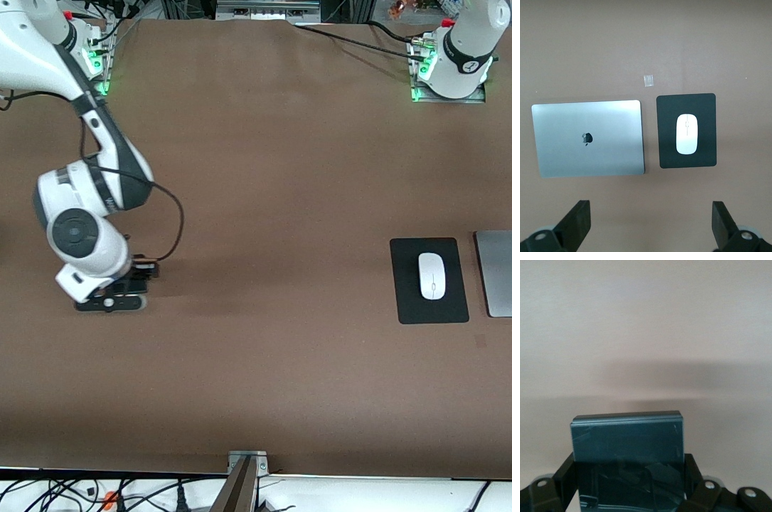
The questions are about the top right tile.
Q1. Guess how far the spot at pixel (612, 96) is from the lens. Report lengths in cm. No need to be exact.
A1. 58 cm.

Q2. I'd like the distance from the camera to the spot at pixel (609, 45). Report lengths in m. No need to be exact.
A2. Around 0.57 m.

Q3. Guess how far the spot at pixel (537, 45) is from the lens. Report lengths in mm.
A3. 587 mm from the camera.

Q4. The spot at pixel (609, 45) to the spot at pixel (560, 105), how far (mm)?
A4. Roughly 215 mm.

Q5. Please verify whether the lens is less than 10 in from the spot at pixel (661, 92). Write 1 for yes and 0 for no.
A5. 0

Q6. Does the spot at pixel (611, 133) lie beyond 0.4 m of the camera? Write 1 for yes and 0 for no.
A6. 1

